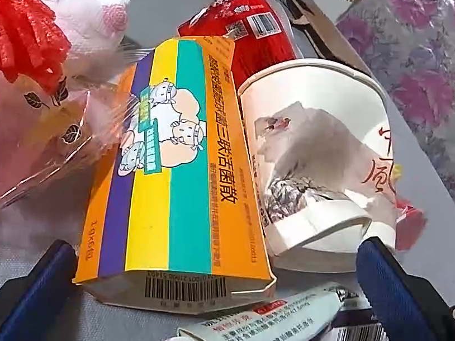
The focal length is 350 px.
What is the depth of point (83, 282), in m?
0.099
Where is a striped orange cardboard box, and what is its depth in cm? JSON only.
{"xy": [174, 173], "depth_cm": 10.6}
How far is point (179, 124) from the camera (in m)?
0.118
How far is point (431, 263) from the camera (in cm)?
26.0
